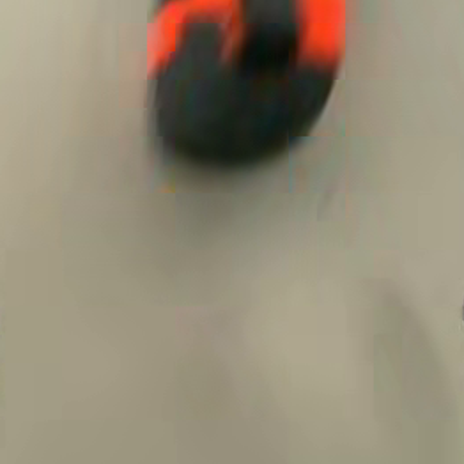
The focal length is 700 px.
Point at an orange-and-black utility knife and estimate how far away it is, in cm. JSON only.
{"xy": [248, 29], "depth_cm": 12.2}
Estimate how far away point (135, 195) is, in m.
0.140
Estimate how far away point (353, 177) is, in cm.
14.2
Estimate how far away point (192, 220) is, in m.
0.139
